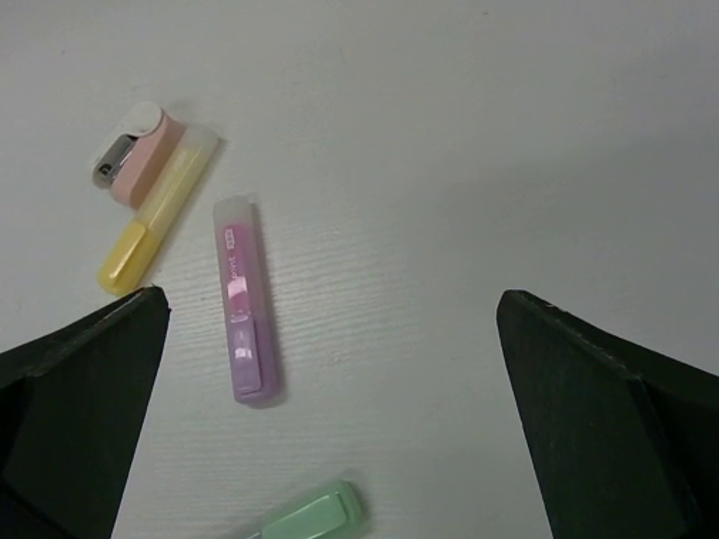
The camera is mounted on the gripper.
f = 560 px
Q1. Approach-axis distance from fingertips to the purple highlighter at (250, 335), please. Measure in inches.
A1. 2.6in

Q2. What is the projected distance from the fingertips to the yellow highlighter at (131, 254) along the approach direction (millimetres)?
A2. 121mm

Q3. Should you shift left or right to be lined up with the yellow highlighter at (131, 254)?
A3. left

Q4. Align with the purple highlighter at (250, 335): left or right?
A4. left

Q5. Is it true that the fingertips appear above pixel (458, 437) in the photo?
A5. yes

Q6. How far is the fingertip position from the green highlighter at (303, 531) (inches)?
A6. 6.3in

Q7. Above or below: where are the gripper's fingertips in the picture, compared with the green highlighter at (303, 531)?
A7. above

